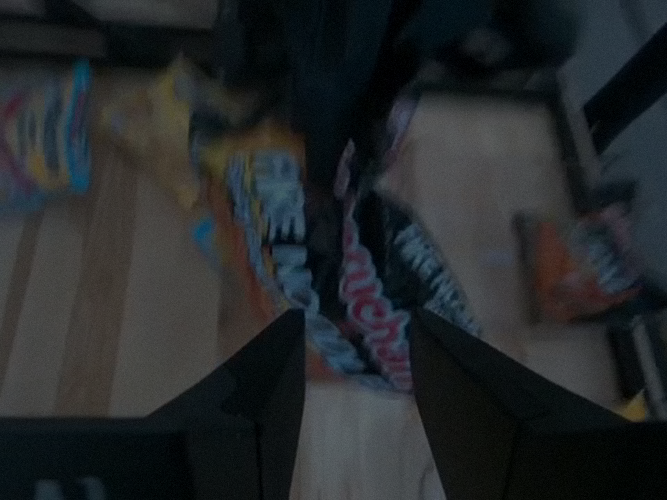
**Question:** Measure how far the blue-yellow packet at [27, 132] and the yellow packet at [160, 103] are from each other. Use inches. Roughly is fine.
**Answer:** 5 in

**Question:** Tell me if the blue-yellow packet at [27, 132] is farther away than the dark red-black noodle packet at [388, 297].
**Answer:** yes

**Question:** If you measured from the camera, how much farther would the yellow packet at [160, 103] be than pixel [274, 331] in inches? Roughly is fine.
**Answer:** 15 in

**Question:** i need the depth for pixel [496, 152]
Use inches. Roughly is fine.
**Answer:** 22 in

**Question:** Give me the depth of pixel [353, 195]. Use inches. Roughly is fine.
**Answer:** 6 in

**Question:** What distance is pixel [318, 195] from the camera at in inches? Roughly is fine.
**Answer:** 7 in

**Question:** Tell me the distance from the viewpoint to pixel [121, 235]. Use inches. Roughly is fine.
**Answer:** 17 in

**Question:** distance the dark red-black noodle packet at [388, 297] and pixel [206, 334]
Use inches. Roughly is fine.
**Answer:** 11 in

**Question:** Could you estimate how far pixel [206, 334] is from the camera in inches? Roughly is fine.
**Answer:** 16 in

